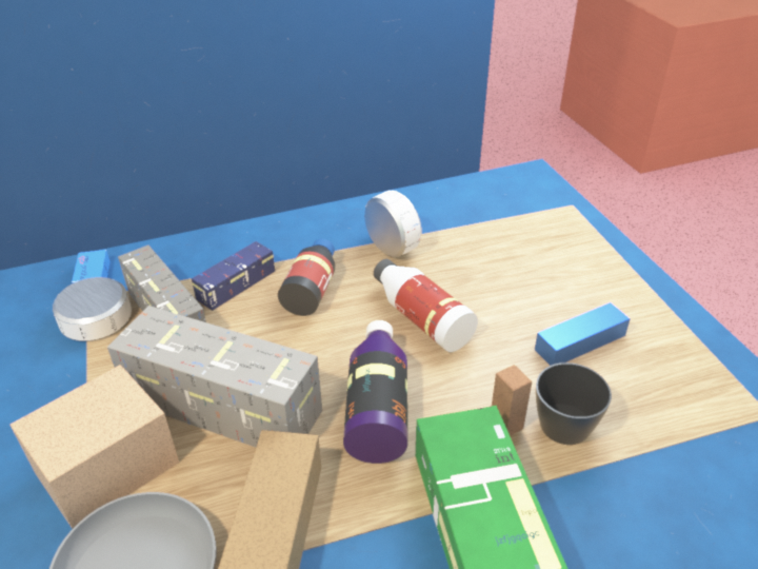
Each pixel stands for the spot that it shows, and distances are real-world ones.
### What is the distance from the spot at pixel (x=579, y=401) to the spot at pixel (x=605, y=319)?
0.122 m

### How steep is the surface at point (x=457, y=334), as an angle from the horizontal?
90 degrees

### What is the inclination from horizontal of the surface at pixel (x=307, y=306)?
90 degrees

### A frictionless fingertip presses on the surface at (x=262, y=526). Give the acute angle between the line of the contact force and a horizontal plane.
90 degrees

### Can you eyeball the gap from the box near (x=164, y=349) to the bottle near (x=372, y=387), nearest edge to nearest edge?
0.027 m

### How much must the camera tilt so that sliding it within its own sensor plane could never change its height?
50 degrees

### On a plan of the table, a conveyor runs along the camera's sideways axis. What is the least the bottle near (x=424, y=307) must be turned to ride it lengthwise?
53 degrees

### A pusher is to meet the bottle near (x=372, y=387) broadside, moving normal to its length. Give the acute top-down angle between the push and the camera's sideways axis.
2 degrees

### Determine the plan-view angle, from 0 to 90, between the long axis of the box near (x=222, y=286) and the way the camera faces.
42 degrees

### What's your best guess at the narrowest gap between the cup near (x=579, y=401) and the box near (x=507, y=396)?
0.007 m

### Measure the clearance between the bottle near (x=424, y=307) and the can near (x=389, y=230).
0.030 m

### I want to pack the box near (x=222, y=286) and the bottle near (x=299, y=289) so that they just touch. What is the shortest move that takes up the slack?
0.033 m

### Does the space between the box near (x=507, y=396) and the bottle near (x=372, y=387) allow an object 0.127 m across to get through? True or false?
false

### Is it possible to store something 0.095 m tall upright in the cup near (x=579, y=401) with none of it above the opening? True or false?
false

